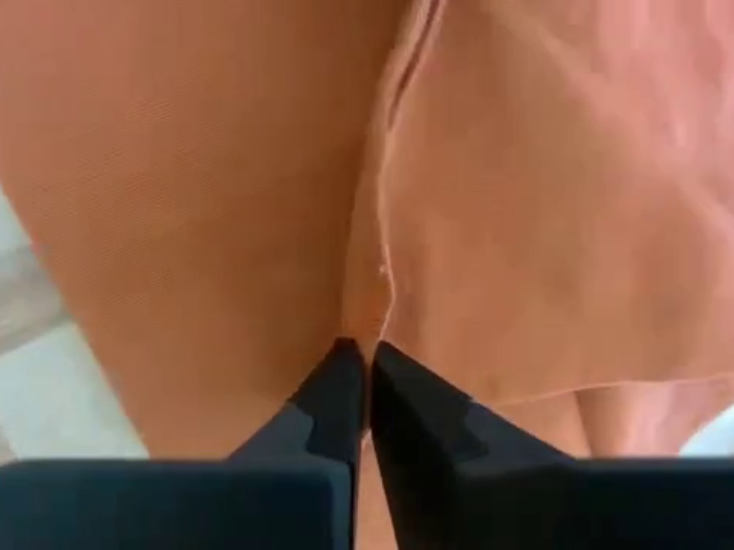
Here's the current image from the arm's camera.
How much distance separates the camera from the spot at (448, 219) in cm? Reply in plain English.

From the lens, the spot at (448, 219) is about 13.6 cm away.

How much distance separates the camera from the spot at (25, 81) in cm? Reply in plain English.

From the lens, the spot at (25, 81) is about 9.0 cm away.

How much distance separates the camera from the spot at (480, 433) in cm? Reply in plain English.

From the lens, the spot at (480, 433) is about 6.6 cm away.

How much distance separates the camera from the spot at (502, 368) in cm? Reply in plain English.

From the lens, the spot at (502, 368) is about 14.9 cm away.

How much distance separates the camera from the spot at (447, 408) in cm? Reply in plain English.

From the lens, the spot at (447, 408) is about 7.3 cm away.

How much distance separates the camera from the spot at (667, 101) in cm? Reply in plain English.

From the lens, the spot at (667, 101) is about 16.7 cm away.

depth of the spot at (675, 329)
I need it in cm. Reply in plain English.

The depth at the spot at (675, 329) is 17.8 cm.

